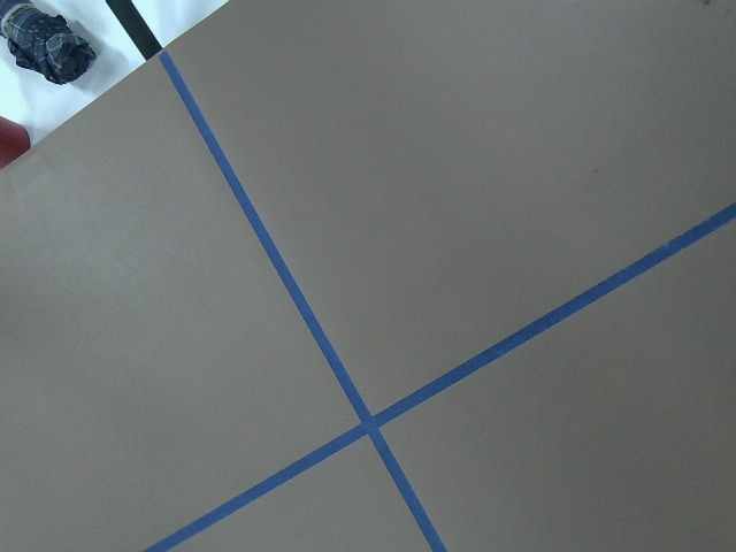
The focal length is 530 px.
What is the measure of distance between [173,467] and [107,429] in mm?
74

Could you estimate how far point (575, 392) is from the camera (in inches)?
15.97

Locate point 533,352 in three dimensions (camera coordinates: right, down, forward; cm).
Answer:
(12.7, 5.7, 41.5)

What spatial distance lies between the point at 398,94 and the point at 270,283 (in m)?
0.20

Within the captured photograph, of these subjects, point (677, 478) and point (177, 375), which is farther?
point (177, 375)

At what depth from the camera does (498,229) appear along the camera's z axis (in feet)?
1.41

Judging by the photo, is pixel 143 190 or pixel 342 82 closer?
pixel 342 82

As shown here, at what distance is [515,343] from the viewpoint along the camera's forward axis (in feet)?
1.37

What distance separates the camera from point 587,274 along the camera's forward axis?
0.41 meters

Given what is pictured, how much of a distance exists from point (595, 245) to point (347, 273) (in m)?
0.20

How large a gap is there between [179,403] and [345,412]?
15.1 centimetres

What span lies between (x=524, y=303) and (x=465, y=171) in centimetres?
11.7

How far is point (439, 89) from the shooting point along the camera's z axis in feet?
1.48

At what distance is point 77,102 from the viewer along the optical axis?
628mm

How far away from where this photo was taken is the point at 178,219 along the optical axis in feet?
1.61

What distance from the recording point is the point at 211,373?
47.0 cm

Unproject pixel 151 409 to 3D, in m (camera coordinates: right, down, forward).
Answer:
(-0.194, 0.117, 0.479)

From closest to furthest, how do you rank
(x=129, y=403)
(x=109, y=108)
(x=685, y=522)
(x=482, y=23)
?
(x=685, y=522) → (x=482, y=23) → (x=129, y=403) → (x=109, y=108)

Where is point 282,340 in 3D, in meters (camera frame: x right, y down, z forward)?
(-0.074, 0.053, 0.459)

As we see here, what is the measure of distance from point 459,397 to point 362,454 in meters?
0.09

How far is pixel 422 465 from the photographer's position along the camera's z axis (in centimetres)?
42.4

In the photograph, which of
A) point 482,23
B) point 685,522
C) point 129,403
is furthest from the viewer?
point 129,403

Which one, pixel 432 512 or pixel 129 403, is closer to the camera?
pixel 432 512
